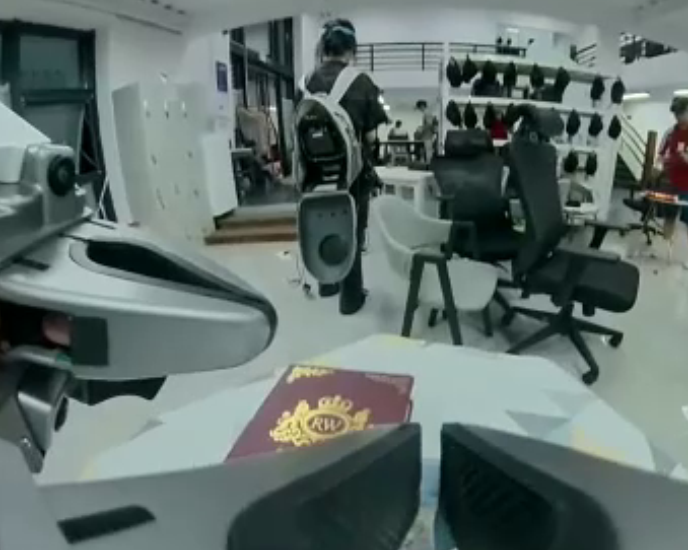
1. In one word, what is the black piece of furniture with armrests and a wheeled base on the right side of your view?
Chair
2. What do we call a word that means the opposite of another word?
A word that means the opposite of another is called an antonym.
3. Range to the booklet at (317, 417)?
Approx. 294 mm
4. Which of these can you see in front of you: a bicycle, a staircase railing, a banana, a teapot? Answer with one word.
Railing
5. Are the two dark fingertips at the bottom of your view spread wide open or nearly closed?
They are nearly closed, with only a narrow gap between them.
